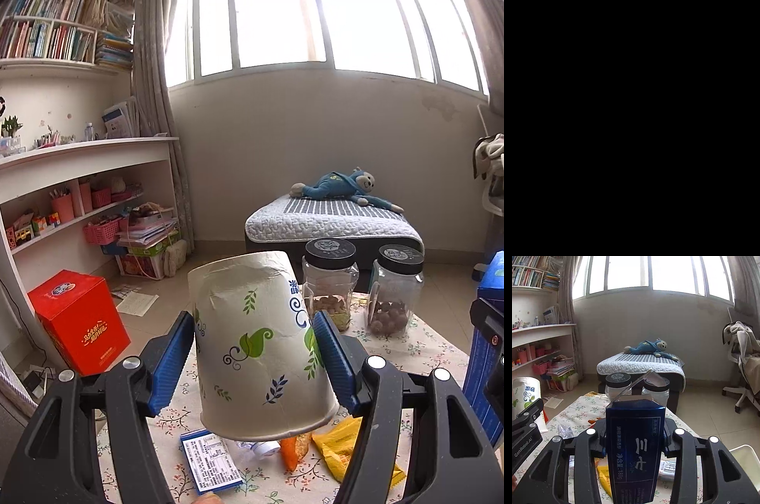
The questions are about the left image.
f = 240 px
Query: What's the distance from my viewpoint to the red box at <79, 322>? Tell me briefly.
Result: Roughly 0.563 metres from the viewpoint.
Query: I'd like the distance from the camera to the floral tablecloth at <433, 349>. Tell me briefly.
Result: Somewhere near 0.331 metres.
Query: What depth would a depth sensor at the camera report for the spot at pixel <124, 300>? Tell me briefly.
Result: Somewhere near 1.055 metres.
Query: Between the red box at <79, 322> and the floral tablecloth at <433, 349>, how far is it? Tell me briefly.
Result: Straight line: 0.899 metres.
